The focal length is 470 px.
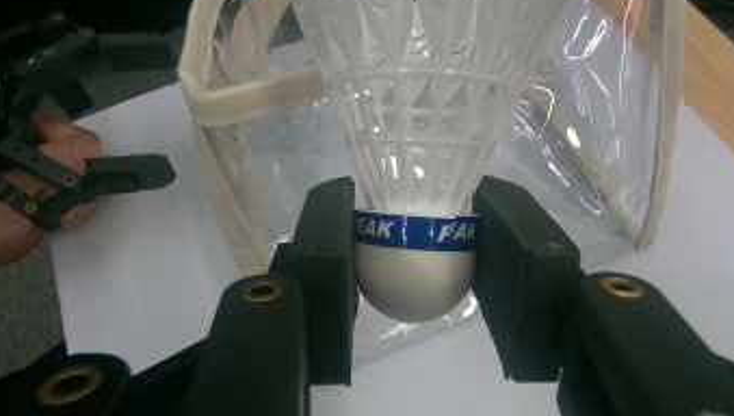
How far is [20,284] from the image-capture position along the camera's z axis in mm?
1067

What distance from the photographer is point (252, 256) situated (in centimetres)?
17.5

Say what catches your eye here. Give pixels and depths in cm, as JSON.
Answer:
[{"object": "white plastic shuttlecock", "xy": [421, 98], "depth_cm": 8.0}, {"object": "bag", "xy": [615, 131], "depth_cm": 35.1}]

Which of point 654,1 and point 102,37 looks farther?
point 102,37

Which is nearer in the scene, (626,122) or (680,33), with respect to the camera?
(680,33)

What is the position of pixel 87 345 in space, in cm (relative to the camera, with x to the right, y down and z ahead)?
(-18.6, 9.2, 31.3)

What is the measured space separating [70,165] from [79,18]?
3.361 ft

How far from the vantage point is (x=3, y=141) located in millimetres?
254

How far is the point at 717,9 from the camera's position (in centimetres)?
132.9

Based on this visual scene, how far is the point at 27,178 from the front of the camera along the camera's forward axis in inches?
10.27

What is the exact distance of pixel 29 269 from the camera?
108.2 cm

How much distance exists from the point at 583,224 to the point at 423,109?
28.6cm

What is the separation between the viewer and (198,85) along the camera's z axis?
0.426ft

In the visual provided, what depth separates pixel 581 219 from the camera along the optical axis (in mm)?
327

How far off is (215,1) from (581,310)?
162mm

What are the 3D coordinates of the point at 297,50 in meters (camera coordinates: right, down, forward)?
(-0.052, -0.119, 0.362)

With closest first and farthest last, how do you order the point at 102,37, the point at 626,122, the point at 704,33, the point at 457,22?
the point at 457,22 < the point at 102,37 < the point at 626,122 < the point at 704,33

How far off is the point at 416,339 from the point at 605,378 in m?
0.250
